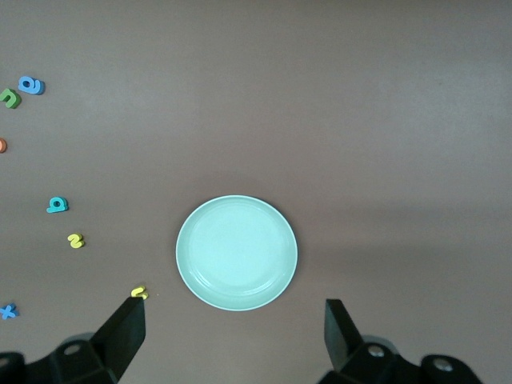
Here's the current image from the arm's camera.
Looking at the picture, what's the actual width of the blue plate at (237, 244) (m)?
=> about 0.20 meters
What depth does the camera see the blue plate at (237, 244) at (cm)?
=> about 52 centimeters
